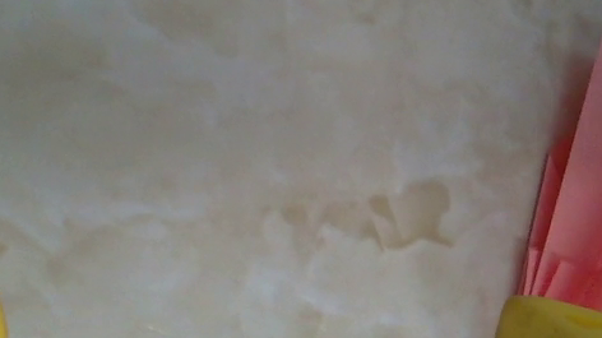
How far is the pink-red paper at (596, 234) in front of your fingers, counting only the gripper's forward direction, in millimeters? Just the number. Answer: 114
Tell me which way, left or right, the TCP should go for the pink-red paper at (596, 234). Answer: right
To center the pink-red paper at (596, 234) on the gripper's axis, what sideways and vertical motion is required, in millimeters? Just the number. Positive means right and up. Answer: (156, -66)
